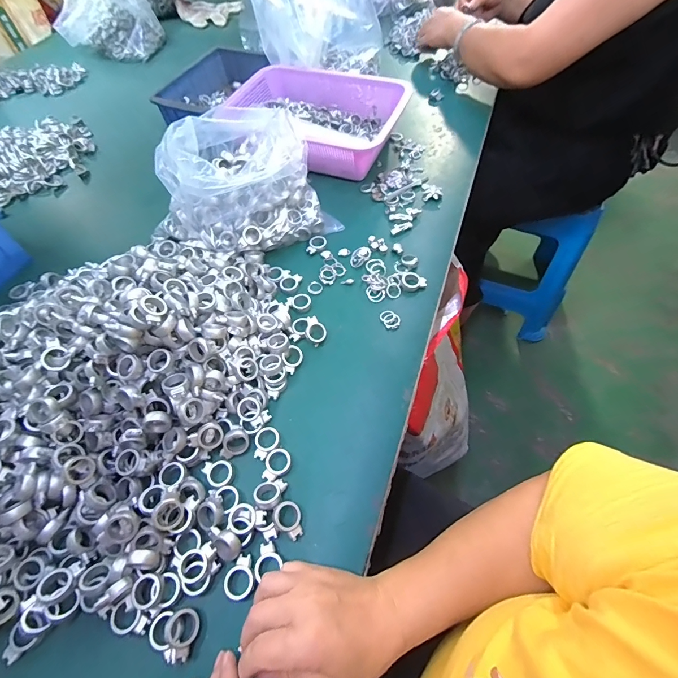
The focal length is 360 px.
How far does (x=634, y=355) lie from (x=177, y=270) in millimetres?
1385

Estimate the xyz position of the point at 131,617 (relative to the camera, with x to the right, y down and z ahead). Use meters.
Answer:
(-0.182, 0.245, 0.314)

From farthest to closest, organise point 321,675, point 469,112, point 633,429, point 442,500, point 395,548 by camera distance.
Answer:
point 633,429 > point 469,112 > point 442,500 > point 395,548 > point 321,675

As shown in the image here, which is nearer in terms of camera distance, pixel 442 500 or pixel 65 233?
pixel 442 500

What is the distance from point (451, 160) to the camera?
629 millimetres

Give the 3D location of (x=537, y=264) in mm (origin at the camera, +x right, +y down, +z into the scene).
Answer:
(775, -293, 1397)

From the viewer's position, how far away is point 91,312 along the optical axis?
0.374 meters

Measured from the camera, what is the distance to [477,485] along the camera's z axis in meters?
1.002

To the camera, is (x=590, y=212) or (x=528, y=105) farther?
(x=590, y=212)

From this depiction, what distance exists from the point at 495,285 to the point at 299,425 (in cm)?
93.9

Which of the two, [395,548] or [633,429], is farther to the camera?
[633,429]

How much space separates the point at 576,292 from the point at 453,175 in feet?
3.134

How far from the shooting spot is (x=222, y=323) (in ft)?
1.307

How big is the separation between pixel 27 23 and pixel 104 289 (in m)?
2.301

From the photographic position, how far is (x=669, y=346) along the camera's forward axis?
117.3cm

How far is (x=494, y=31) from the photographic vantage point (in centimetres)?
62.6

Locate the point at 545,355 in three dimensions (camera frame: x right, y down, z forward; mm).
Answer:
(694, 54, 1200)

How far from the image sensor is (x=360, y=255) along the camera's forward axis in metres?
0.520

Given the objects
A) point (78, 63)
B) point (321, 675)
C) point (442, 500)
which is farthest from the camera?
point (78, 63)

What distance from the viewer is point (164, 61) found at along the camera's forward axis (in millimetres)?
916

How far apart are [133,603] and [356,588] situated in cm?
19.5

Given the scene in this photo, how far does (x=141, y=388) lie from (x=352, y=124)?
58.5 cm

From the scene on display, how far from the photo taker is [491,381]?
1156 millimetres
